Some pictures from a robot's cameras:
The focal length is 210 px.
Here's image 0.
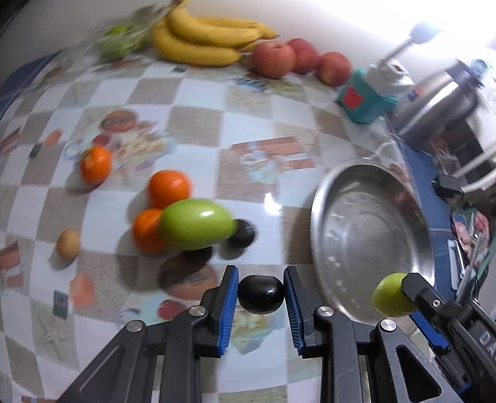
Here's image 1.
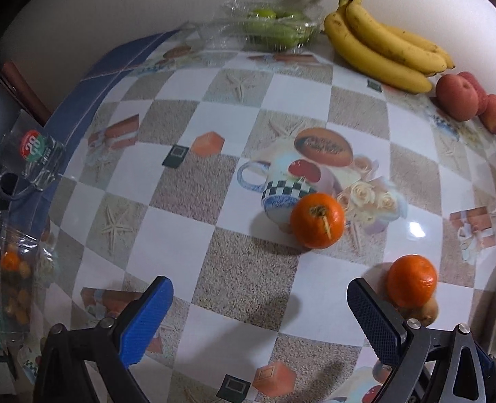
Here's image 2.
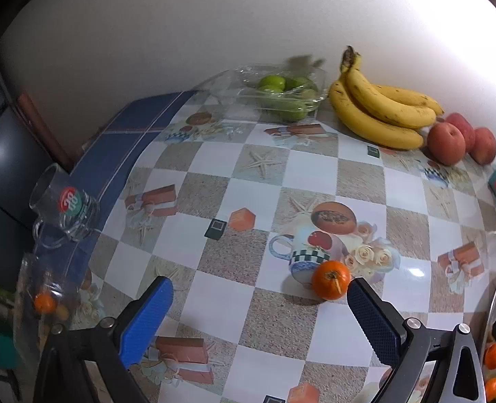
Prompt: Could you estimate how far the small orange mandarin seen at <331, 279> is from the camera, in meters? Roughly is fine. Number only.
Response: 0.16

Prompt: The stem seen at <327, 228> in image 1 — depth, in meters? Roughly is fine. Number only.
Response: 0.12

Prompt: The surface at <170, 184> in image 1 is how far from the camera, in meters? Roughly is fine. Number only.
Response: 0.18

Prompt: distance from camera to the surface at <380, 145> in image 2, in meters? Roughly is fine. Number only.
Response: 0.27

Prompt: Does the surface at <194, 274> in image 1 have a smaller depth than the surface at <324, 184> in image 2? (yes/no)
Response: yes

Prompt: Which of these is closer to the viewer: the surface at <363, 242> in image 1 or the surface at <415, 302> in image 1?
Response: surface at <415, 302> in image 1

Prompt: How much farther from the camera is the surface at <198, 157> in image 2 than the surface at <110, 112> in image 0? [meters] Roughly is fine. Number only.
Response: 0.09

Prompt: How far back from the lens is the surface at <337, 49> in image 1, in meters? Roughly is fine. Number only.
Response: 0.20

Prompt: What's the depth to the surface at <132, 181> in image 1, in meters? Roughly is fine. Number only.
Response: 0.18

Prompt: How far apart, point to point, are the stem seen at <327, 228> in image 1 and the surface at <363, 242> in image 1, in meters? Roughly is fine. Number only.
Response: 0.05

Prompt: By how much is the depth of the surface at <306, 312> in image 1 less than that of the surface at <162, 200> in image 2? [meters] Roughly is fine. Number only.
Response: 0.15

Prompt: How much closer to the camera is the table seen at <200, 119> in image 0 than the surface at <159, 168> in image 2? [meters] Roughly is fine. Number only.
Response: 0.07

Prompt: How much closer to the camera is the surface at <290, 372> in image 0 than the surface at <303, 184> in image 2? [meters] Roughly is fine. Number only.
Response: 0.10

